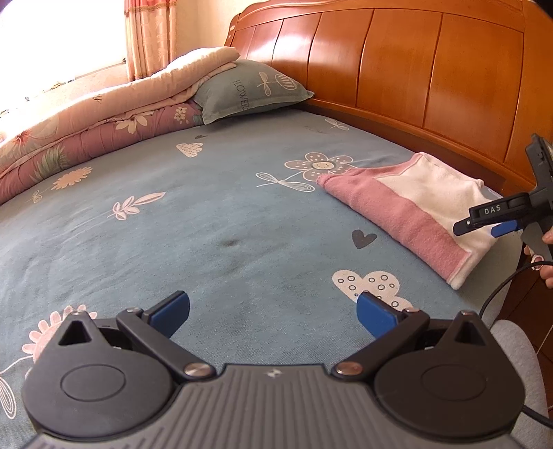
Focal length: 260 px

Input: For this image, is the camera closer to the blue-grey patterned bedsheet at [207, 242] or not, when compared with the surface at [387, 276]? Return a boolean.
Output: false
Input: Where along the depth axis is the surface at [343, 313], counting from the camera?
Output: I'd say 26.8 centimeters.
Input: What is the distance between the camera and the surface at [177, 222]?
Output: Looks like 40.3 centimeters.
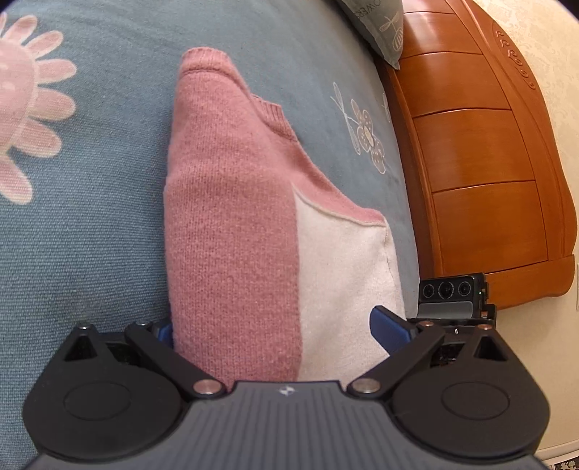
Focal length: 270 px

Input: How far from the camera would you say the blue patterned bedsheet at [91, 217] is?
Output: 9.6 centimeters.
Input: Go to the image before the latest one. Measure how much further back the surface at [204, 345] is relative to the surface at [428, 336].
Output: Estimated 16.1 centimeters.
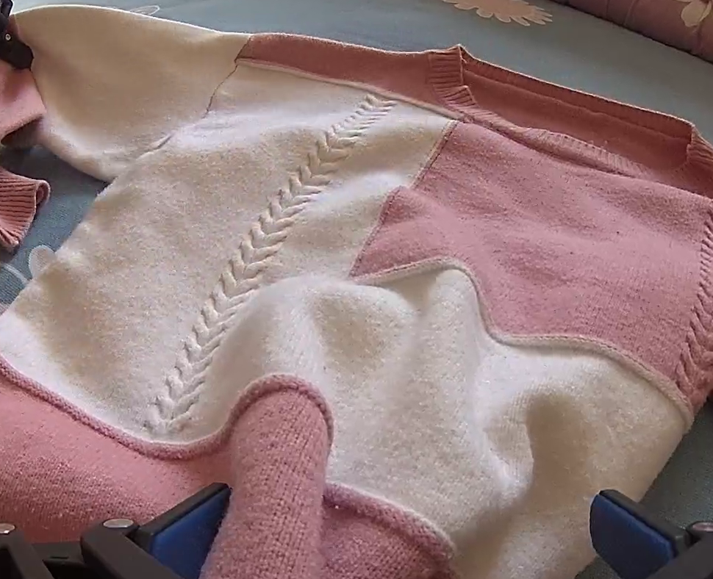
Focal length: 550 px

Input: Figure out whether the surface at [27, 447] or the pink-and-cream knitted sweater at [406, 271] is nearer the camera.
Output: The surface at [27, 447].
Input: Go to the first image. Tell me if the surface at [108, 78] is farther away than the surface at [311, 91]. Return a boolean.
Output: true
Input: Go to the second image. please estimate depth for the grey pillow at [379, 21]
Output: Maybe 56.9 centimeters.
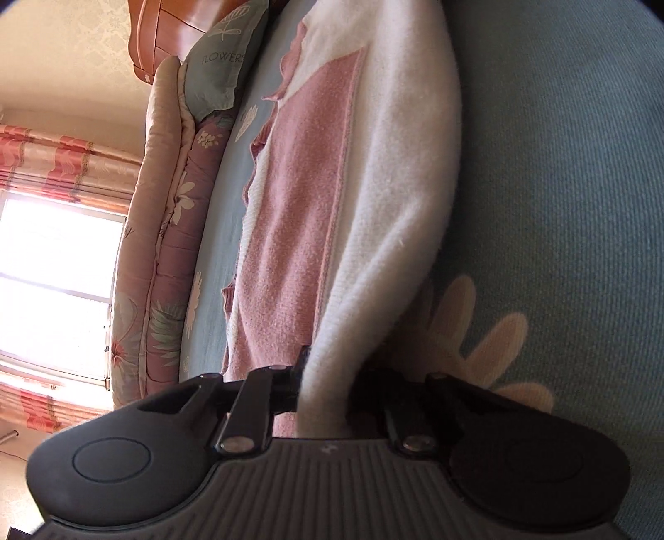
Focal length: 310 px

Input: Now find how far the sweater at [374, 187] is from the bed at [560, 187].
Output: Just about 7.0 centimeters.
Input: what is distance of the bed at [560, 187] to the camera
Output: Close to 7.1 centimeters.
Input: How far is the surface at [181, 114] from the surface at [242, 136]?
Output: Around 39.8 centimeters.
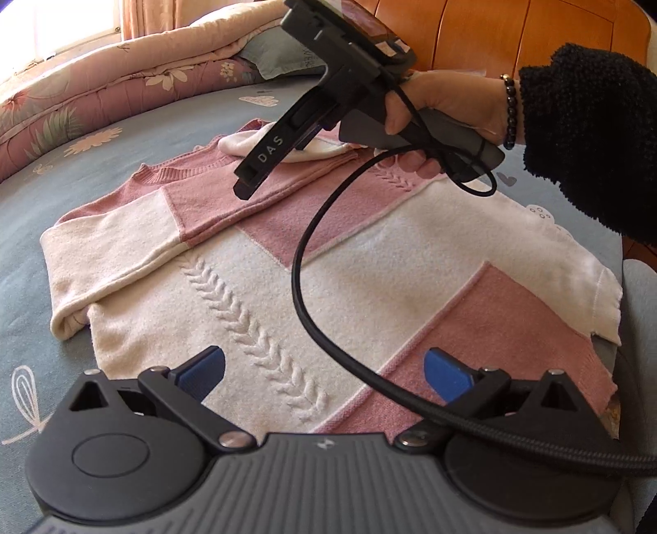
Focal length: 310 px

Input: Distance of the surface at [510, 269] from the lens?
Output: It's roughly 23.9 centimeters from the lens.
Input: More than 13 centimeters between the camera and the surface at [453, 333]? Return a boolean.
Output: true
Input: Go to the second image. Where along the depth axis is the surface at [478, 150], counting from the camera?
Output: Estimated at 64.1 centimeters.
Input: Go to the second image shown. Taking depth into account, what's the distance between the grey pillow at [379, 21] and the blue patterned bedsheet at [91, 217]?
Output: Somewhere around 89.2 centimeters.
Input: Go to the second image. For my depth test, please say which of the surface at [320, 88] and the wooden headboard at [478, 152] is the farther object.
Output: the wooden headboard at [478, 152]
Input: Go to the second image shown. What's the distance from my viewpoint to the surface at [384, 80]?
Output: I'd estimate 77.5 centimeters.
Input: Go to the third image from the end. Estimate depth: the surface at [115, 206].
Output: Roughly 26.1 centimeters from the viewpoint.
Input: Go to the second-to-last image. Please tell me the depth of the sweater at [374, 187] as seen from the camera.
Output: Depth: 11.7 centimeters.
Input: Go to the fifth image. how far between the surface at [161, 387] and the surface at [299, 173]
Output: Around 27.9 centimeters, point to point.
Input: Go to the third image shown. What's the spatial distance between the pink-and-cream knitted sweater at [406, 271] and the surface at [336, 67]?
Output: Looks like 23.3 centimeters.
